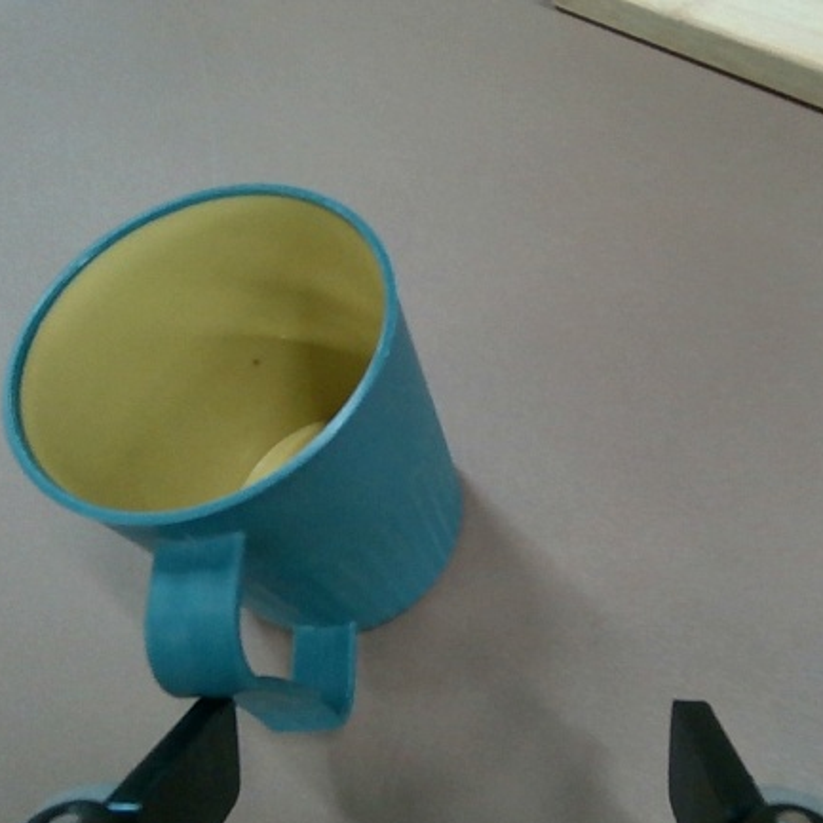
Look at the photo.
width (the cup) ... 2.6 inches
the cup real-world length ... 4.5 inches
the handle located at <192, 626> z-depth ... 5.0 inches
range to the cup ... 7.8 inches
